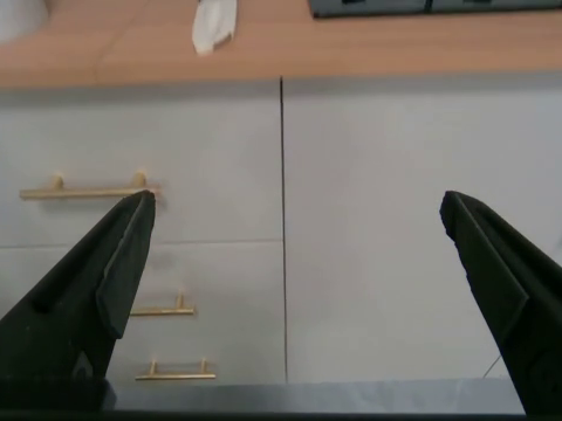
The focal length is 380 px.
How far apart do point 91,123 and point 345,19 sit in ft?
0.83

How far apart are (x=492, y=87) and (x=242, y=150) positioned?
22.4 cm

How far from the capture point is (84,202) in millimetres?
409

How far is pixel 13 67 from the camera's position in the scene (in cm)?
29.5

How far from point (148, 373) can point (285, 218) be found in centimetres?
49.5

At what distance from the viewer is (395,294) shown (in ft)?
1.84

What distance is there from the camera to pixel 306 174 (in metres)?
0.39

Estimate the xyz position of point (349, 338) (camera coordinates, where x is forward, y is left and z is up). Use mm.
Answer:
(661, -117, -220)

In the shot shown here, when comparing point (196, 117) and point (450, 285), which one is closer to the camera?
point (196, 117)

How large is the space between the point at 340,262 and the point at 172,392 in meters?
0.57

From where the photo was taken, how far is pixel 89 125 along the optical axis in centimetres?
34.3

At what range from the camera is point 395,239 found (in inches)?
18.44

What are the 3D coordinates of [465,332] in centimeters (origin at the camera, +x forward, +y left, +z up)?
(66.8, -31.8, -21.2)

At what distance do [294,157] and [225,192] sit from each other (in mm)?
86

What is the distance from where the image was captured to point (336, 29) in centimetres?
34.3

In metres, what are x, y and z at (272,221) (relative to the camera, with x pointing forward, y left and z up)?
(0.441, 0.011, -0.013)

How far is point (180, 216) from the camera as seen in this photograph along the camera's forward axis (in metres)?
0.43

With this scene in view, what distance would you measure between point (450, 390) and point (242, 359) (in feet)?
1.56

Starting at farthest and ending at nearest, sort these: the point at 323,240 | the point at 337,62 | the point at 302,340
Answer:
the point at 302,340 → the point at 323,240 → the point at 337,62

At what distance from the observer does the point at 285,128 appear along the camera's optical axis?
35.1 centimetres

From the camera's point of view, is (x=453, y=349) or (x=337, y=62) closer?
(x=337, y=62)

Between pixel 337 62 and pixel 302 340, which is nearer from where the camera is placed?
pixel 337 62

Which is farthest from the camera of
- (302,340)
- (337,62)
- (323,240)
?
(302,340)
